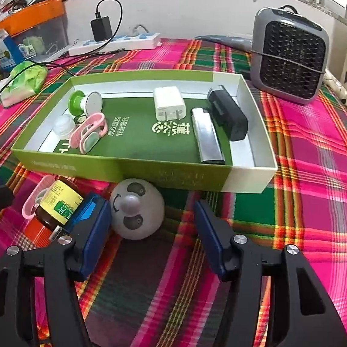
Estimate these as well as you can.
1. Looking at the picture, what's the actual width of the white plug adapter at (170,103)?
Around 32 mm.
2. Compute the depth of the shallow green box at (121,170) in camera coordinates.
Around 138 mm.
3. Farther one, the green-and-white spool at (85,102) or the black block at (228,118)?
The green-and-white spool.
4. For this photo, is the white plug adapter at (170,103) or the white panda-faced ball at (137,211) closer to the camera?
The white panda-faced ball.
